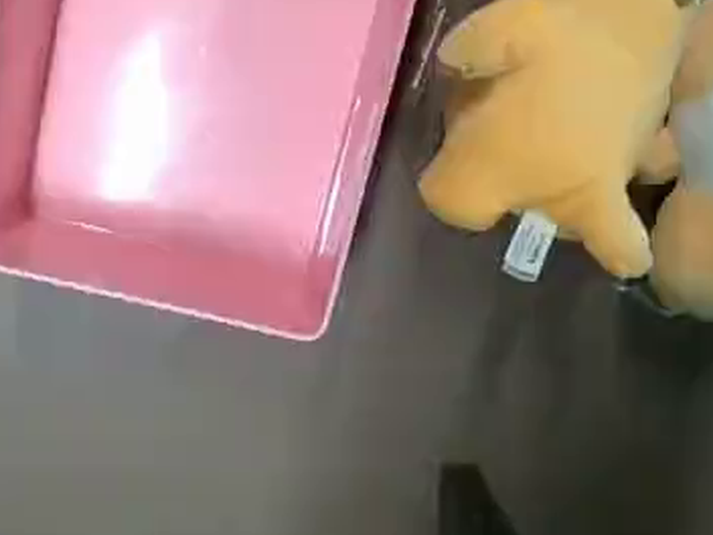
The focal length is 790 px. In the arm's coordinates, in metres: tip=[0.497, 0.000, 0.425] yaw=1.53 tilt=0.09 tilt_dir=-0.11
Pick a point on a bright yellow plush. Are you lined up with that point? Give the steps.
Bright yellow plush: pixel (576, 49)
Going straight down, the gripper lands at: (256, 165)
Offset right in the picture ≈ 0.186 m
Offset up in the picture ≈ 0.082 m
Picture right, in the arm's axes = (cos(yaw), sin(yaw)) = (cos(1.53), sin(1.53)) = (0.041, 0.999)
Picture up, in the arm's axes = (-sin(yaw), cos(yaw)) = (-0.999, 0.041)
Move = offset right · picture right + offset up · picture up = 0.186 · (0.041, 0.999) + 0.082 · (-0.999, 0.041) = (-0.074, 0.189) m
Goal = tip + move = (0.497, 0.000) + (-0.074, 0.189) = (0.423, 0.189) m
Length of the move = √((-0.074)² + 0.189²) = 0.203 m
Lined up (within 0.02 m)? 0.203 ≥ 0.02, so no
